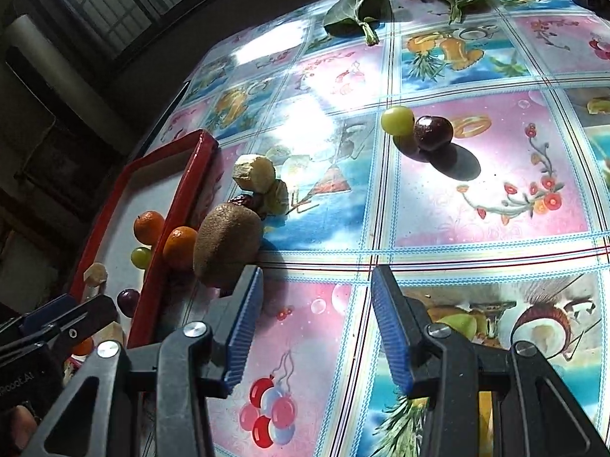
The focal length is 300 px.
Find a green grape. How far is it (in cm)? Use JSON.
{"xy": [398, 117], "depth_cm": 20.4}
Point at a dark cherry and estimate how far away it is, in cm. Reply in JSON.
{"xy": [434, 132], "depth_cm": 18.0}
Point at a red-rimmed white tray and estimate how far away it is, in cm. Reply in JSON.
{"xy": [162, 181], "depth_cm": 35.8}
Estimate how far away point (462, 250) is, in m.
0.149
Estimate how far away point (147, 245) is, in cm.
29.4
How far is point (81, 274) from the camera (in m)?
0.309
